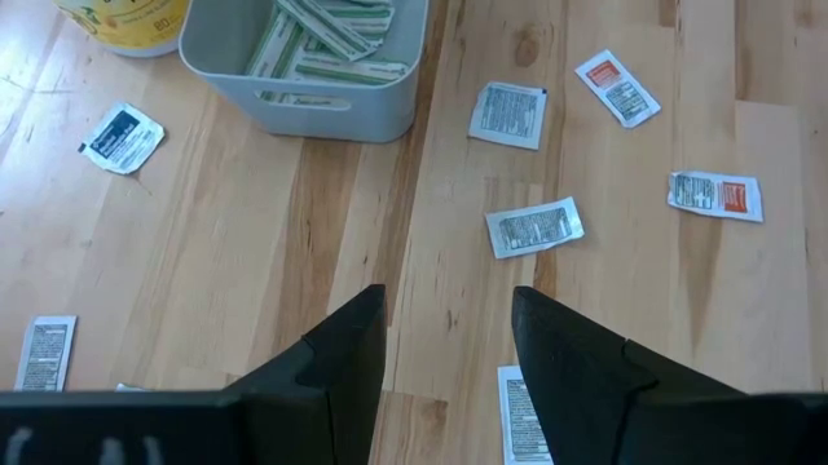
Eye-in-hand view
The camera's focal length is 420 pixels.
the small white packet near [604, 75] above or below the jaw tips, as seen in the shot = Above
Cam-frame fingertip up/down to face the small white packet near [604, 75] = Up
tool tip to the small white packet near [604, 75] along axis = 23.9 centimetres
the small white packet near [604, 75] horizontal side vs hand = Right
